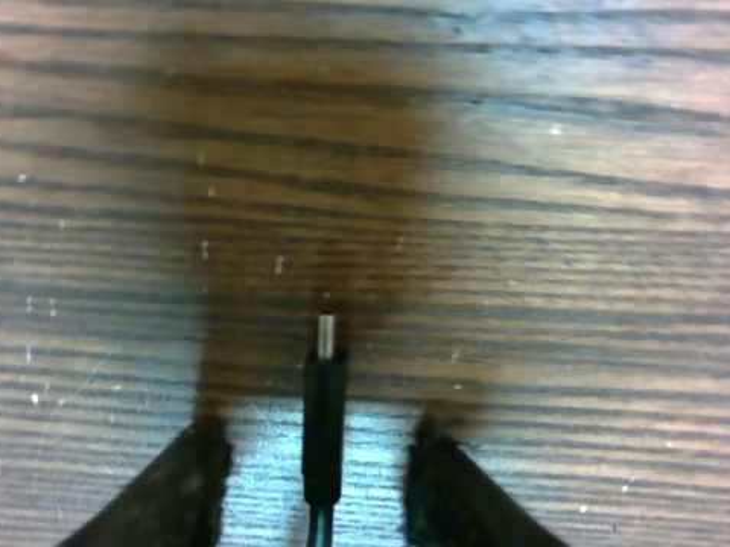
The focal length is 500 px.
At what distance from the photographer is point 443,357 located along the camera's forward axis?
0.091 meters

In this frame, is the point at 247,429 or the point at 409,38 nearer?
the point at 409,38

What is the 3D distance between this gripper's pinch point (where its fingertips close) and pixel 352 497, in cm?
1.5

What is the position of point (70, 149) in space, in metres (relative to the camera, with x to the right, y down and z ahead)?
(-0.048, -0.020, 0.076)

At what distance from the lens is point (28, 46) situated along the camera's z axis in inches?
2.77

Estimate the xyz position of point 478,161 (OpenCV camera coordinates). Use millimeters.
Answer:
(18, -18, 80)

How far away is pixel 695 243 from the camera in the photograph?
3.38 inches

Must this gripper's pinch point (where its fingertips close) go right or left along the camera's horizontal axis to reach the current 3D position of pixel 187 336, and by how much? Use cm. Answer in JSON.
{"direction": "left", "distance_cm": 2.4}

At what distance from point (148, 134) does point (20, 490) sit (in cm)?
8.1

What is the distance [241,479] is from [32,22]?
0.089m

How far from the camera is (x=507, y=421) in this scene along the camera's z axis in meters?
0.097

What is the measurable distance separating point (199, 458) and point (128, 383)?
27 millimetres

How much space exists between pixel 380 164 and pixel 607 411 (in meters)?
0.064

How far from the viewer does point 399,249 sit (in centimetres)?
8.4

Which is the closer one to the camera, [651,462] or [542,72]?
[542,72]

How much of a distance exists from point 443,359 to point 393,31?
0.055 m

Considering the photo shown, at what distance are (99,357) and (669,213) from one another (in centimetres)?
10.2

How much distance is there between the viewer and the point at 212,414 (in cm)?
9.4

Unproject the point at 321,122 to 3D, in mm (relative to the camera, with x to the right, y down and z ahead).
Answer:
(-7, -24, 76)

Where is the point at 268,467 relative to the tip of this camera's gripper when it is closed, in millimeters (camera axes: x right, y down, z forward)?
(-12, 5, 4)

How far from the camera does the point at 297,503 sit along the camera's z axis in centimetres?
10.2

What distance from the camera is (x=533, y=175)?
0.081 metres

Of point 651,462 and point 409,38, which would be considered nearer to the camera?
point 409,38

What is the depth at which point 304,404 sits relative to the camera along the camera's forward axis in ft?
0.277
